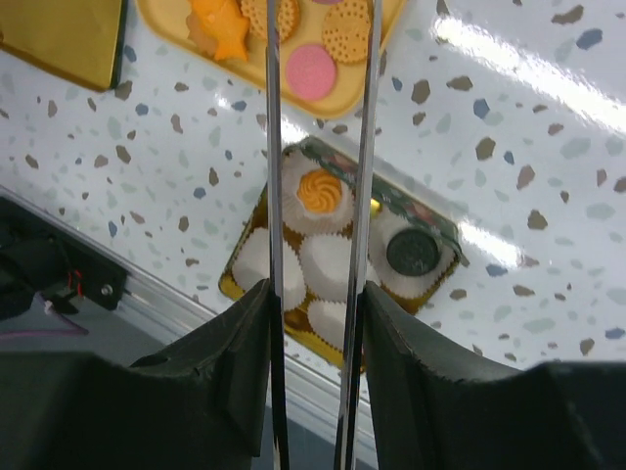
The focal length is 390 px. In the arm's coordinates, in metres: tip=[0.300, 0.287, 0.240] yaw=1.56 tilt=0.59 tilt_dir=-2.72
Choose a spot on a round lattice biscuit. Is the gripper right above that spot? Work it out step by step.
Round lattice biscuit: at (346, 24)
Going straight down, the gripper lands at: (379, 188)
Gap right in the image ≈ -0.033 m
Gap up in the image ≈ 0.124 m
Image right, in the arm's axes = (cos(yaw), sin(yaw)) = (cos(1.56), sin(1.56)) = (0.011, 1.000)
Image up, in the arm's axes = (-sin(yaw), cos(yaw)) = (-1.000, 0.011)
Move = gap right · image right + gap up · image up = -0.033 · (0.011, 1.000) + 0.124 · (-1.000, 0.011) = (-0.124, -0.032) m
Target = tip + move = (0.300, 0.287) + (-0.124, -0.032) = (0.176, 0.255) m
Distance to move = √((-0.124)² + (-0.032)²) = 0.128 m
Lined up (within 0.02 m)? 0.128 ≥ 0.02, so no
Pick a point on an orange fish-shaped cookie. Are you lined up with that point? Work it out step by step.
Orange fish-shaped cookie: at (220, 17)
Going straight down, the gripper lands at: (379, 188)
Gap right in the image ≈ -0.131 m
Gap up in the image ≈ 0.131 m
Image right, in the arm's axes = (cos(yaw), sin(yaw)) = (cos(1.56), sin(1.56)) = (0.011, 1.000)
Image up, in the arm's axes = (-sin(yaw), cos(yaw)) = (-1.000, 0.011)
Move = gap right · image right + gap up · image up = -0.131 · (0.011, 1.000) + 0.131 · (-1.000, 0.011) = (-0.132, -0.130) m
Target = tip + move = (0.300, 0.287) + (-0.132, -0.130) = (0.168, 0.157) m
Distance to move = √((-0.132)² + (-0.130)²) = 0.185 m
Lined up (within 0.02 m)? 0.185 ≥ 0.02, so no
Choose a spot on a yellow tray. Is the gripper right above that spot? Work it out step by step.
Yellow tray: at (163, 15)
Going straight down, the gripper lands at: (379, 188)
Gap right in the image ≈ -0.203 m
Gap up in the image ≈ 0.141 m
Image right, in the arm's axes = (cos(yaw), sin(yaw)) = (cos(1.56), sin(1.56)) = (0.011, 1.000)
Image up, in the arm's axes = (-sin(yaw), cos(yaw)) = (-1.000, 0.011)
Move = gap right · image right + gap up · image up = -0.203 · (0.011, 1.000) + 0.141 · (-1.000, 0.011) = (-0.143, -0.201) m
Target = tip + move = (0.300, 0.287) + (-0.143, -0.201) = (0.157, 0.086) m
Distance to move = √((-0.143)² + (-0.201)²) = 0.247 m
Lined up (within 0.02 m)? 0.247 ≥ 0.02, so no
